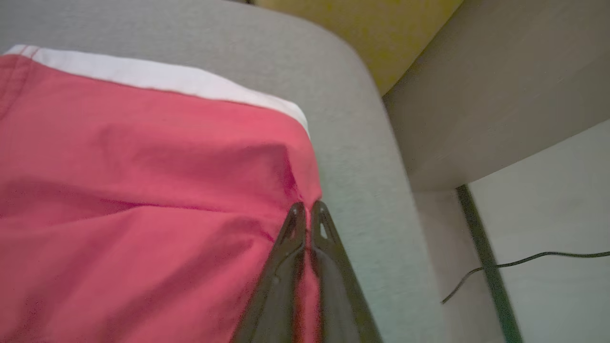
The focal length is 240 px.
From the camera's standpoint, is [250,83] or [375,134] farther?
[375,134]

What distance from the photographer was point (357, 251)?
0.169m

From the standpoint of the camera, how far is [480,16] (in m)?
0.350

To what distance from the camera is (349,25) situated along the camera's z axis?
34.4 centimetres

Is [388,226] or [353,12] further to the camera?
[353,12]

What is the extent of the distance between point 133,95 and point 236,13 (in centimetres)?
16.5

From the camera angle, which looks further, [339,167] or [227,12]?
[227,12]

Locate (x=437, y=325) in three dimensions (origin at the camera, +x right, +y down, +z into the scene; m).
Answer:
(0.099, 0.101, 0.172)

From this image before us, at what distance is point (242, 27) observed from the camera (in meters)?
0.237

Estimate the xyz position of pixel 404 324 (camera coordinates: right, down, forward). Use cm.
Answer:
(6.9, 9.2, 16.0)

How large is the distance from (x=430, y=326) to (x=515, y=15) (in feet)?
1.389

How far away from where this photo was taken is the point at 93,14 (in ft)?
0.615

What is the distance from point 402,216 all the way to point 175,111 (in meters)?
0.187

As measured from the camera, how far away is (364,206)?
187mm

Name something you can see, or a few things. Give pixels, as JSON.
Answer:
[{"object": "garment", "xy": [143, 172]}, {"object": "thin cable", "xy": [505, 265]}]

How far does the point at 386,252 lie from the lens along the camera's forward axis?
6.96 inches

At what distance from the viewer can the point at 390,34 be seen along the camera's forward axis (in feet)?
1.200

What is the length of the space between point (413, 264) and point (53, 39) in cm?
32.3
